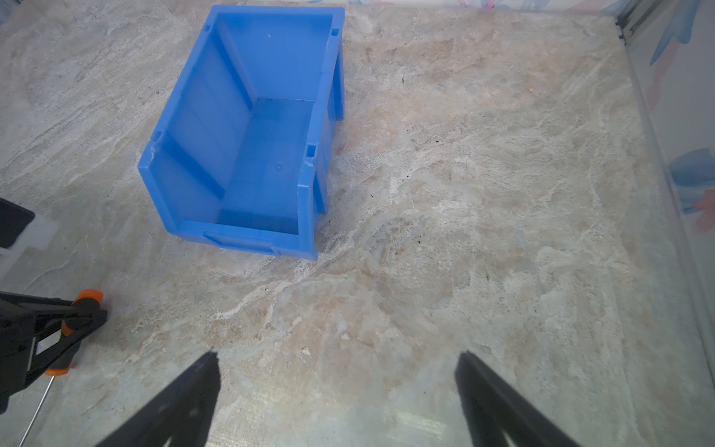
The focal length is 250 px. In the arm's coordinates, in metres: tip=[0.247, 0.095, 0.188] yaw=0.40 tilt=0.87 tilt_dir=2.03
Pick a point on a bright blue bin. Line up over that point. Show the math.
Bright blue bin: pixel (234, 163)
Where the gripper would land: (350, 347)
Error right in the image ≈ -0.152 m
Error up in the image ≈ 0.212 m
Image right, in the arm's axes = (cos(yaw), sin(yaw)) = (cos(0.40), sin(0.40)) = (0.921, 0.389)
Image up, in the arm's axes = (-sin(yaw), cos(yaw)) = (-0.389, 0.921)
Move = error right × image right + error up × image up = -0.152 × (0.921, 0.389) + 0.212 × (-0.389, 0.921) = (-0.222, 0.136) m
Goal = tip + move = (0.247, 0.095) + (-0.222, 0.136) = (0.025, 0.231) m
Length of the move = √((-0.222)² + 0.136²) = 0.260 m
Lined up to begin with (within 0.02 m)? 0.260 ≥ 0.02, so no
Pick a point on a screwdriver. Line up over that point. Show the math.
Screwdriver: pixel (90, 297)
Where the gripper would land: (350, 347)
Error right in the image ≈ -0.288 m
Error up in the image ≈ 0.048 m
Image right, in the arm's axes = (cos(yaw), sin(yaw)) = (cos(0.40), sin(0.40)) = (0.921, 0.389)
Image up, in the arm's axes = (-sin(yaw), cos(yaw)) = (-0.389, 0.921)
Move = error right × image right + error up × image up = -0.288 × (0.921, 0.389) + 0.048 × (-0.389, 0.921) = (-0.284, -0.068) m
Goal = tip + move = (0.247, 0.095) + (-0.284, -0.068) = (-0.037, 0.027) m
Length of the move = √((-0.284)² + (-0.068)²) = 0.292 m
Lined up to begin with (within 0.02 m)? 0.292 ≥ 0.02, so no
